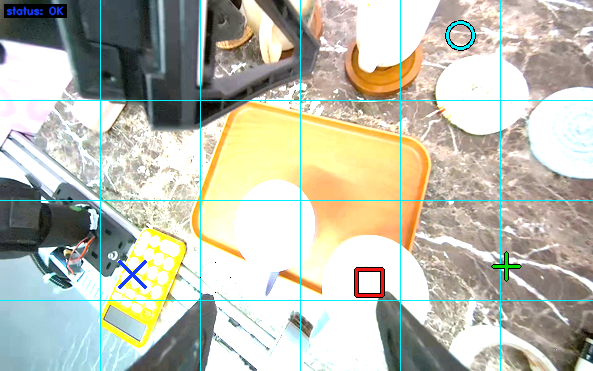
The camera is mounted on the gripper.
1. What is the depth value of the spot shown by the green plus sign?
~9.6 inches
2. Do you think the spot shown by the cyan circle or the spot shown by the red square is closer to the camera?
The spot shown by the red square
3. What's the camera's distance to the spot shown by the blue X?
~12.6 inches
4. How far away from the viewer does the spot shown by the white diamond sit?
~12.2 inches
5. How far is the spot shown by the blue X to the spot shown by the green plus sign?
~19.8 inches
